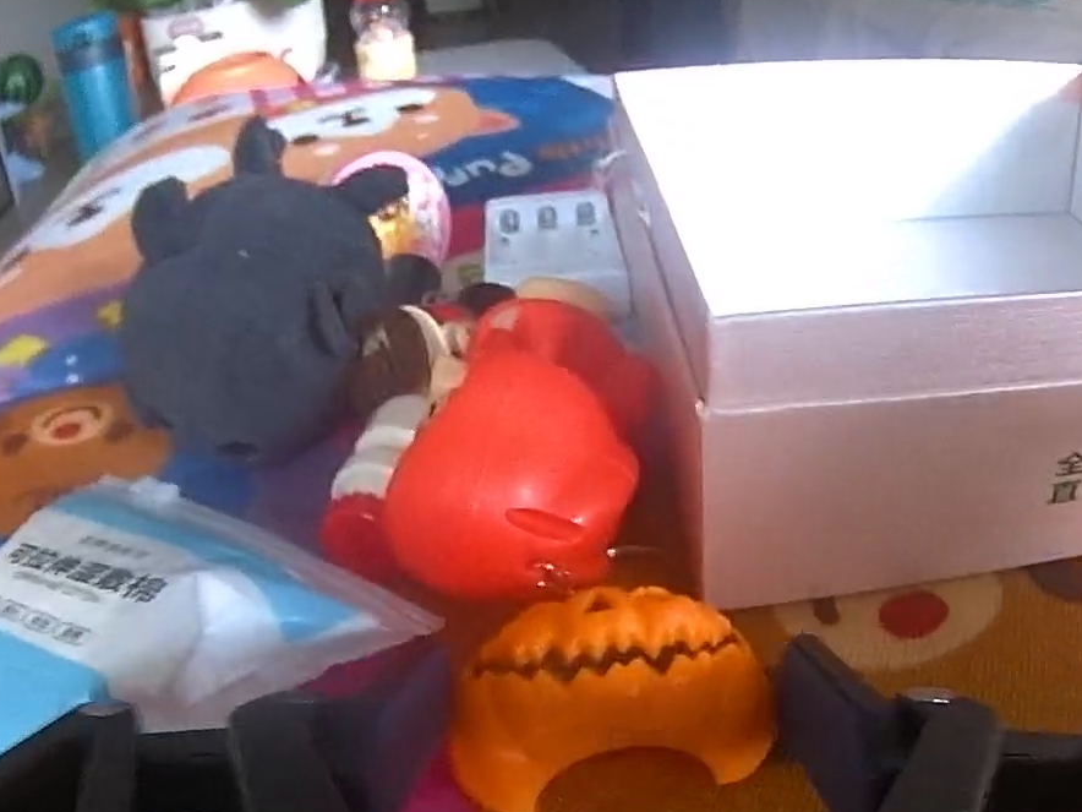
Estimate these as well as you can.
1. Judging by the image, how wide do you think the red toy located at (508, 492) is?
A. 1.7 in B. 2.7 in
A
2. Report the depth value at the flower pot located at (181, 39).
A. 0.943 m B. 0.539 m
A
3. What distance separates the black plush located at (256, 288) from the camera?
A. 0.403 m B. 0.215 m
B
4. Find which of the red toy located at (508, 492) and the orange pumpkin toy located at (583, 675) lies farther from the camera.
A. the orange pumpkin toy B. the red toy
B
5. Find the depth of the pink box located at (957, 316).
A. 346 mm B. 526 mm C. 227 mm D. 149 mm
D
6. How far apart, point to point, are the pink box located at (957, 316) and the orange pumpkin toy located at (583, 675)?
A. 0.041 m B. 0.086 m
B
